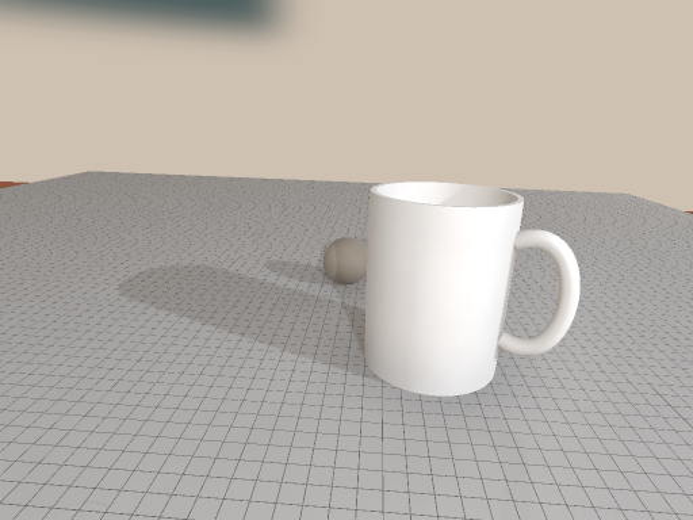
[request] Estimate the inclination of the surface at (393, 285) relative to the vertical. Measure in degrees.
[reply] About 1°
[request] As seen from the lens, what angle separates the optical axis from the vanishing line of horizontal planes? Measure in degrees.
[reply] About 18°
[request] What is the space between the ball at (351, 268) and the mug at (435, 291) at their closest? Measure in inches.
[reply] About 3.1 inches
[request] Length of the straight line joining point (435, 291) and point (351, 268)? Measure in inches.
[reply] About 6.4 inches
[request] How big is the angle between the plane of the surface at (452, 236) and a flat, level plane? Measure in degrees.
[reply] About 90°
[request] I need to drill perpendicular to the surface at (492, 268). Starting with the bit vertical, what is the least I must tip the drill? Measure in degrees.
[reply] About 90°
